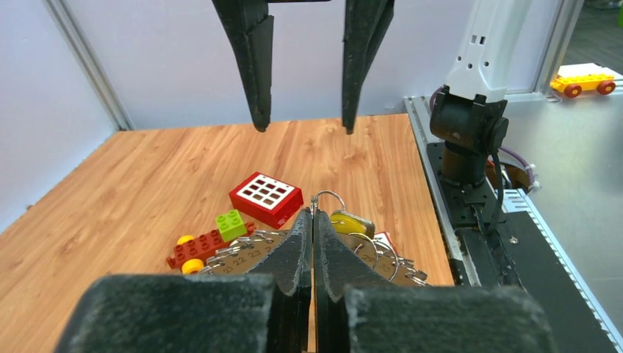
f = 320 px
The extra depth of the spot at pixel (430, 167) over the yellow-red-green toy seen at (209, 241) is 4.3 inches.
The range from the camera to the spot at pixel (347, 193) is 20.1 inches.
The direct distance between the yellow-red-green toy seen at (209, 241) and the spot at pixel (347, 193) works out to 8.6 inches.
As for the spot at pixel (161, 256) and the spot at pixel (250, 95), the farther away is the spot at pixel (161, 256).
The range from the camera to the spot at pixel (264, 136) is 26.9 inches.
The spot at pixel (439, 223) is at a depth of 17.6 inches.
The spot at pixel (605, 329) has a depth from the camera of 12.0 inches.
